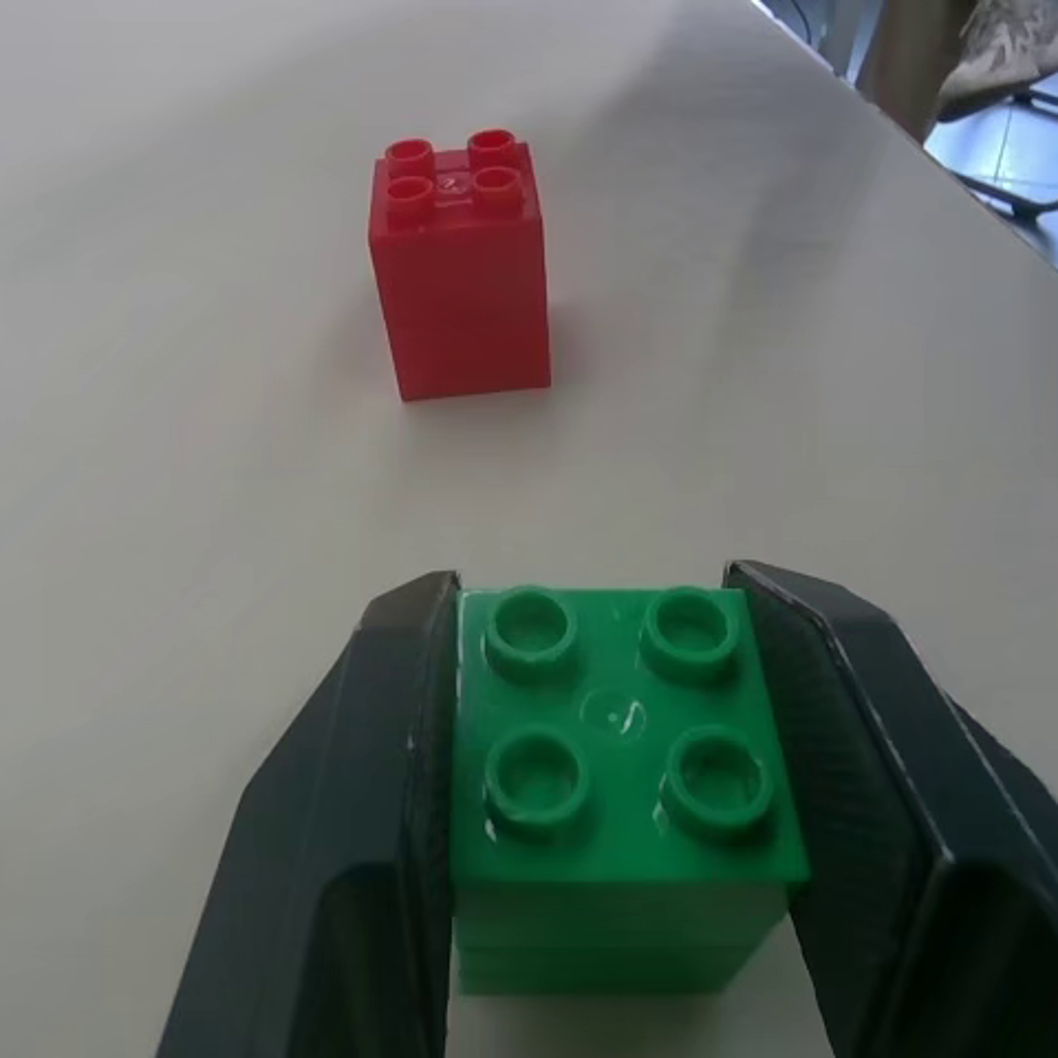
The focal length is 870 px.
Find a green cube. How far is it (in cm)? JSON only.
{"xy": [629, 770], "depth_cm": 7.8}
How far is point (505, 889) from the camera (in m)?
0.073
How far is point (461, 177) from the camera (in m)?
0.165
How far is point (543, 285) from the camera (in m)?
0.161
